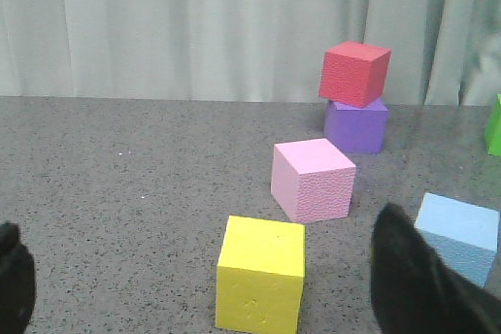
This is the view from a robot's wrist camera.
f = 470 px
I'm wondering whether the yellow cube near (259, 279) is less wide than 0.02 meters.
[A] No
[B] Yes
A
